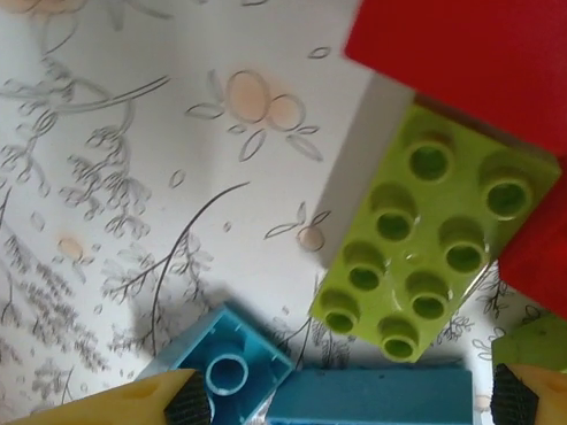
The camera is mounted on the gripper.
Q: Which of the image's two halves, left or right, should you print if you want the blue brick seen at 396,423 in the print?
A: Right.
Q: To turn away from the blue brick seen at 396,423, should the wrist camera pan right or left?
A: Left.
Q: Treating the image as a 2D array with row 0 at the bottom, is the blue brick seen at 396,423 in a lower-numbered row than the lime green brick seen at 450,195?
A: Yes.
